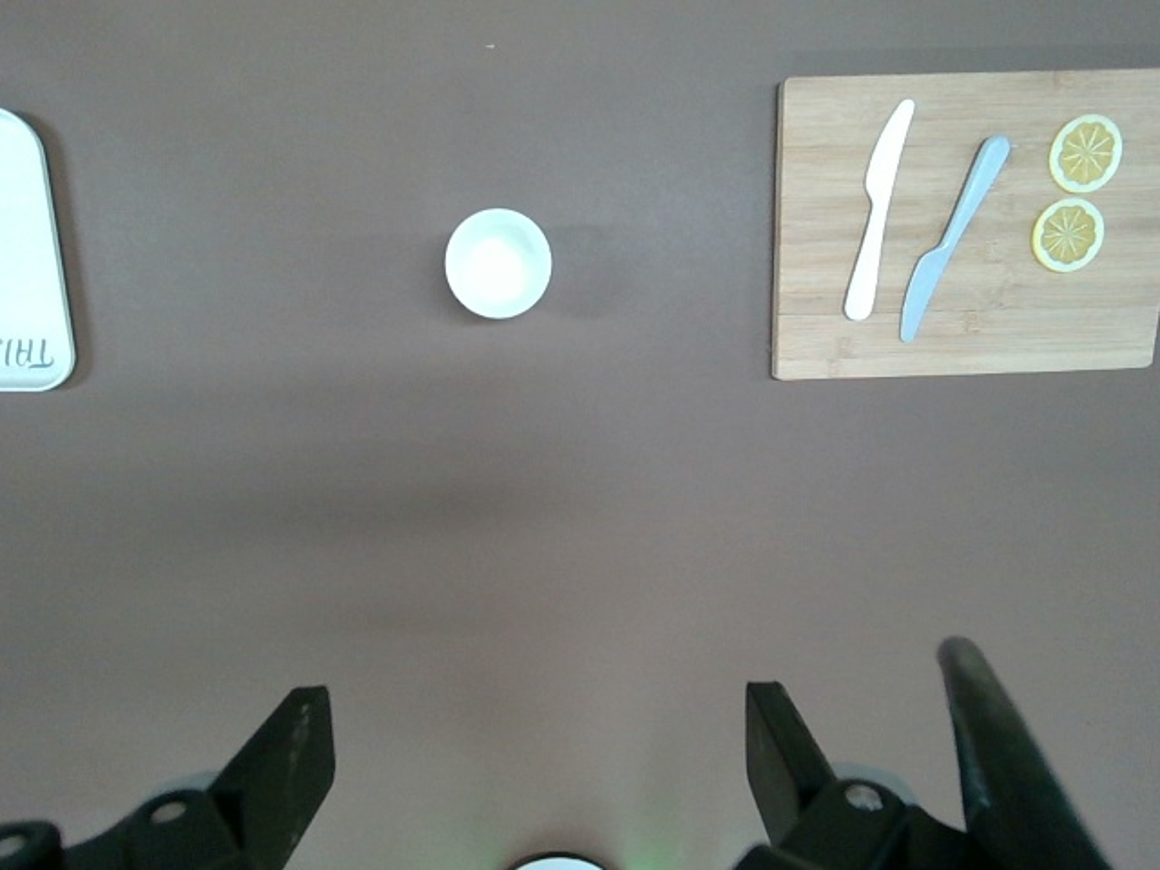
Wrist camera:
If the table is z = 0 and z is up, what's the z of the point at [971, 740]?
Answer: It's 509 millimetres up.
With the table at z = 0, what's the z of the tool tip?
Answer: The drop is 454 millimetres.
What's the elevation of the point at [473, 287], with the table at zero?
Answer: It's 69 millimetres up.
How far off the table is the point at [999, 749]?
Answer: Its height is 513 millimetres.
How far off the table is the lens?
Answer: It's 601 millimetres up.
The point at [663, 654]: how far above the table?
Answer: It's 0 millimetres up.
